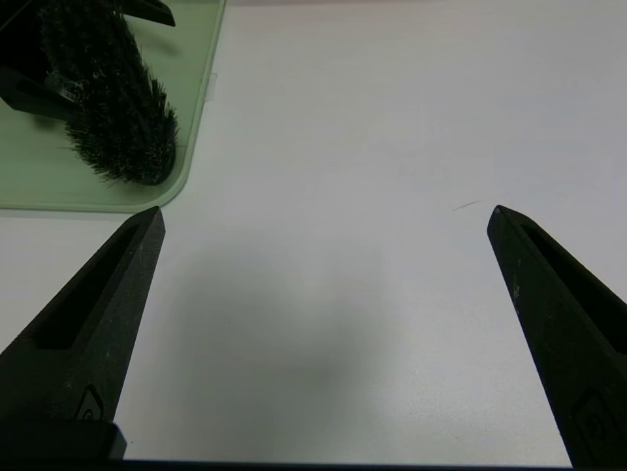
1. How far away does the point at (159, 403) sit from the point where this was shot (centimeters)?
about 24.8 centimeters
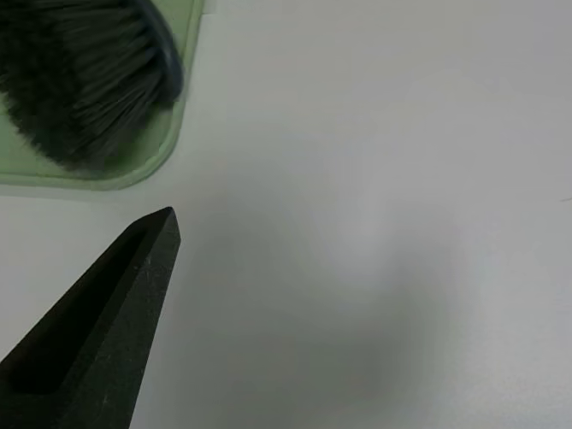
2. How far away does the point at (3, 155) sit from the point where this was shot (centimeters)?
about 29.6 centimeters
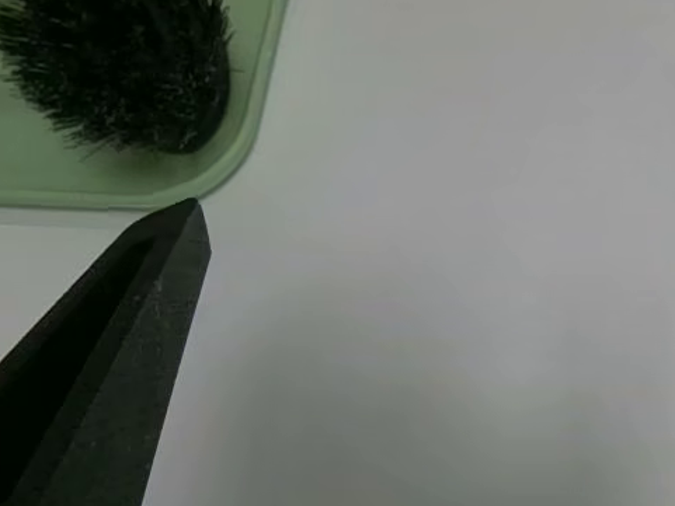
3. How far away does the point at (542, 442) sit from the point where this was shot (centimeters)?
about 26.1 centimeters
